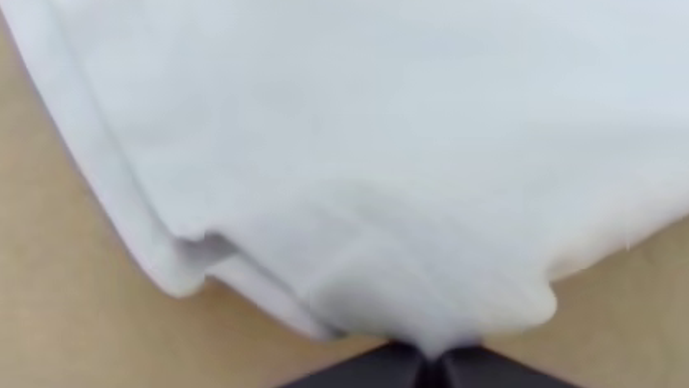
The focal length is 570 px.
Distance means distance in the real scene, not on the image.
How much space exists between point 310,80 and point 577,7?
105 mm

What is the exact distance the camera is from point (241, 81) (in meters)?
0.181

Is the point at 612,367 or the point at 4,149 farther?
the point at 612,367

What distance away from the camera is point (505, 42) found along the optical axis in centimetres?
18.1

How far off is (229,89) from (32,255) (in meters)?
0.085

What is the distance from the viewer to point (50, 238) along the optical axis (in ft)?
0.546

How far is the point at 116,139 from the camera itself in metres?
0.173

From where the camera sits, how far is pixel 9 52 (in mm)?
171

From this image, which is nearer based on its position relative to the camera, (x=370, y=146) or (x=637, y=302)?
(x=370, y=146)

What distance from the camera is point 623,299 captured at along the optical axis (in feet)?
0.656

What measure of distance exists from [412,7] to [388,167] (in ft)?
0.201

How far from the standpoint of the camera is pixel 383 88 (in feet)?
0.568

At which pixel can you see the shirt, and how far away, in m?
(419, 40), 0.179 m

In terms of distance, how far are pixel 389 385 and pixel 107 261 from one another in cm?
12.5

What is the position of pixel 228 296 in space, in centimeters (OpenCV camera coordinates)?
(-3.6, 3.1, 17.2)

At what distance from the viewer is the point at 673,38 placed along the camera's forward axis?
7.76 inches

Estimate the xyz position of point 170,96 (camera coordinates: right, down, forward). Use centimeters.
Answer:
(-5.7, -3.1, 17.7)

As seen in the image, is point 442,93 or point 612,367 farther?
point 612,367
